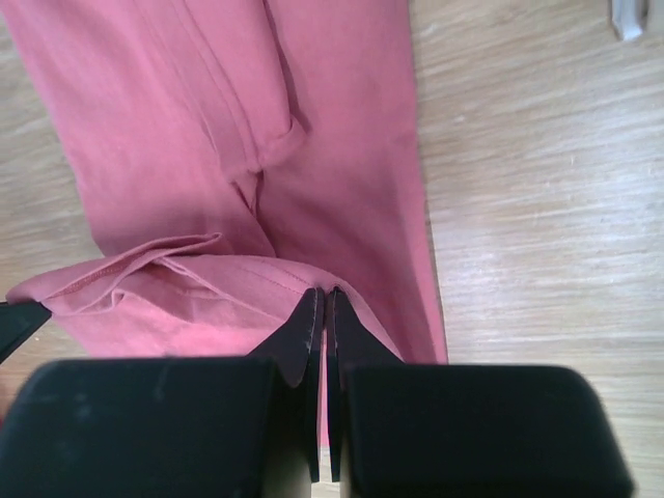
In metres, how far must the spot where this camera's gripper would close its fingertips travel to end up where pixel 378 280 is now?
0.08

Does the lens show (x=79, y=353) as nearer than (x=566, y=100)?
No

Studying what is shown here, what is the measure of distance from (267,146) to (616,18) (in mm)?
161

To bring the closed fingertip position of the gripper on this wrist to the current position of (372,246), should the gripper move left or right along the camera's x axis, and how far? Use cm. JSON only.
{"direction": "right", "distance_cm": 2.4}

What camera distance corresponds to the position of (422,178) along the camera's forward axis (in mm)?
207

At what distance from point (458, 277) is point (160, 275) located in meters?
0.17

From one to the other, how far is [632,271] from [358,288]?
13.5cm

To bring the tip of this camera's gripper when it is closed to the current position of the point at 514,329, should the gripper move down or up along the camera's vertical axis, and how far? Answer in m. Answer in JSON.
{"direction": "down", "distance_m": 0.026}

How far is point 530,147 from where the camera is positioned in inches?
7.31

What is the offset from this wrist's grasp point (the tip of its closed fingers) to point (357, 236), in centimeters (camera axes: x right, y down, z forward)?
(1.6, -2.5, 7.2)

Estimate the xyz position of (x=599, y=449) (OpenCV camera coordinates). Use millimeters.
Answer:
(20, 15, 31)

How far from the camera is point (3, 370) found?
428mm

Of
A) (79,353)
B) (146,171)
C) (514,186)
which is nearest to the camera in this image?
(514,186)

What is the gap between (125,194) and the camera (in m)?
0.27

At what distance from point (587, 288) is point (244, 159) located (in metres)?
0.19

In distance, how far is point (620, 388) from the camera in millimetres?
215

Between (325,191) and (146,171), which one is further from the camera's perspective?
(146,171)

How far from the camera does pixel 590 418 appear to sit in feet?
0.11

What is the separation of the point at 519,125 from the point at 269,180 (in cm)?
13.0

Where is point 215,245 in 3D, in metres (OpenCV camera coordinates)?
(-0.066, -0.002, 0.228)

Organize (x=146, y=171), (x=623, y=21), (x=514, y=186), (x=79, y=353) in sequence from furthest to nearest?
(x=79, y=353) > (x=146, y=171) > (x=514, y=186) > (x=623, y=21)

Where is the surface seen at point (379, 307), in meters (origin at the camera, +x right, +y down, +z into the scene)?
(0.026, 0.034, 0.234)

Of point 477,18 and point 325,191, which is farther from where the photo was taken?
point 325,191

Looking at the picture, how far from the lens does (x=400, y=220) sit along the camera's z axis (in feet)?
0.70

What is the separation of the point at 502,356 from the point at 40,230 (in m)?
0.35

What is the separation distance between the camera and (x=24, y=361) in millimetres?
406

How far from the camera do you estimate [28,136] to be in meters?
0.29
